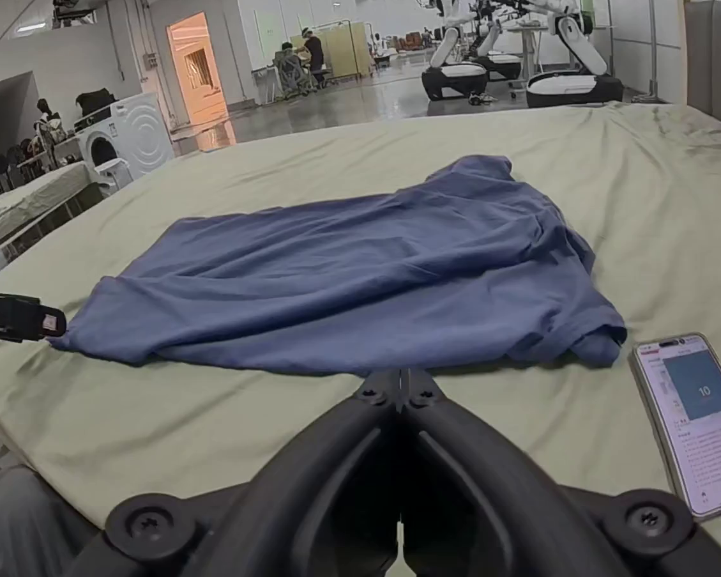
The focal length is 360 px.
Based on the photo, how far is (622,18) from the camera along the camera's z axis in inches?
90.14

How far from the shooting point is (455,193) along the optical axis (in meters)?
0.487

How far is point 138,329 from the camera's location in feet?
1.278

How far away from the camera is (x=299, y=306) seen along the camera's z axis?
0.359 metres

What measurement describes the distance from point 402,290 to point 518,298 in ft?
0.371

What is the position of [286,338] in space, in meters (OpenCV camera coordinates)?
(-0.070, 0.048, 0.341)

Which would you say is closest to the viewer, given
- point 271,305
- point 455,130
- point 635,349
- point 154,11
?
point 635,349

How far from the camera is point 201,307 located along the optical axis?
40.6cm

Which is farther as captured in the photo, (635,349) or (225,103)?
(225,103)

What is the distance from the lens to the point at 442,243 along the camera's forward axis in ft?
1.335

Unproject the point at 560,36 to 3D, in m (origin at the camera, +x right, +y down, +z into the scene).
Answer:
(1.389, -1.716, 1.836)

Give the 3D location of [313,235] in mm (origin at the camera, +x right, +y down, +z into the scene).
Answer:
(-65, -71, 492)

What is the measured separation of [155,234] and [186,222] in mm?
78

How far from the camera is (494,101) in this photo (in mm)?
3121

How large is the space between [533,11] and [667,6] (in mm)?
1290

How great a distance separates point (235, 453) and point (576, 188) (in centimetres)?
53.9

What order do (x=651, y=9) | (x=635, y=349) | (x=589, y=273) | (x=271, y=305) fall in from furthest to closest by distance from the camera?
(x=651, y=9) → (x=271, y=305) → (x=589, y=273) → (x=635, y=349)

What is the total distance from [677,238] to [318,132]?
3.412 feet

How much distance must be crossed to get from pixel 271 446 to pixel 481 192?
0.413 m

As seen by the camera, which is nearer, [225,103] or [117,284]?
[117,284]

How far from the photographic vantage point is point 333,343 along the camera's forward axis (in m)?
0.323

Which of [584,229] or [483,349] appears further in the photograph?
[584,229]

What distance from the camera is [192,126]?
6.608 m
